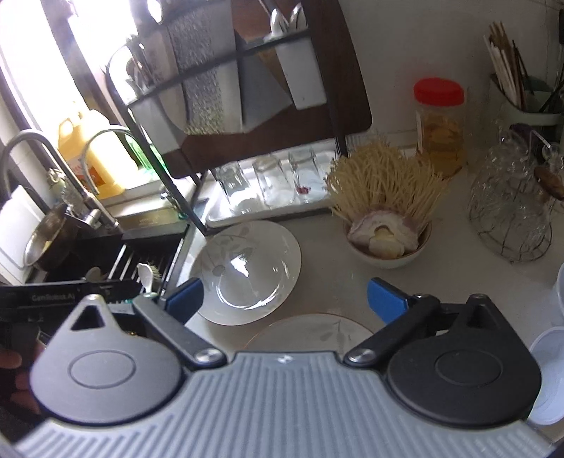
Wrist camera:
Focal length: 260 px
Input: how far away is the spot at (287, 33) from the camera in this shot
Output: Maybe 25.0 cm.
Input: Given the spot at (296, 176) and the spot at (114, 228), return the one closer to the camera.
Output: The spot at (296, 176) is closer.
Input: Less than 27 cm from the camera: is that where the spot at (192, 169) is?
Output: Nope.
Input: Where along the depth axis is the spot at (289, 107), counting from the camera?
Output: Roughly 37.2 cm.
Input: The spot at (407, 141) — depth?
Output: Roughly 49.1 cm from the viewpoint.
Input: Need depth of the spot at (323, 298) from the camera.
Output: The depth is 34.4 cm.
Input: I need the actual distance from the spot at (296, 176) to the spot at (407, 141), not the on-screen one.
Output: It's about 25.2 cm.
